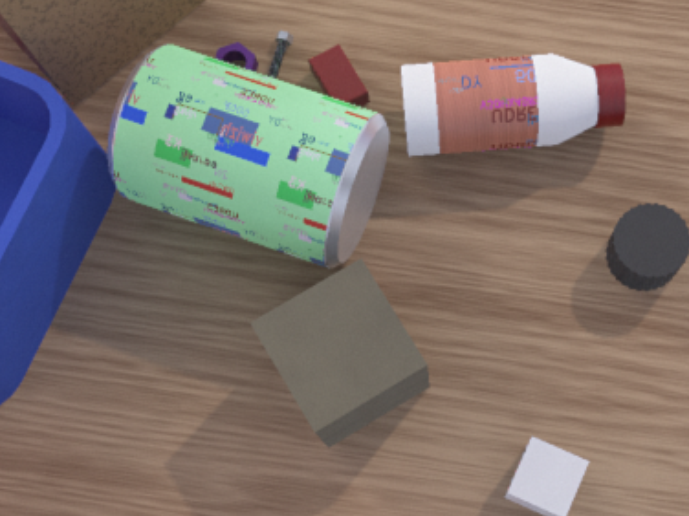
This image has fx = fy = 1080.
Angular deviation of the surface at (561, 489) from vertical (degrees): 90 degrees
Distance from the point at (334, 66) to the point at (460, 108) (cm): 8 centimetres
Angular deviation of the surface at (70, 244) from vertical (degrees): 0 degrees
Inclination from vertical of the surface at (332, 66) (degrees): 90 degrees
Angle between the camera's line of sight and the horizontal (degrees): 72 degrees
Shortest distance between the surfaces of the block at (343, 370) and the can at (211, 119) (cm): 1 centimetre
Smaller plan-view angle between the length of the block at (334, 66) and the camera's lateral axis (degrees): 61 degrees
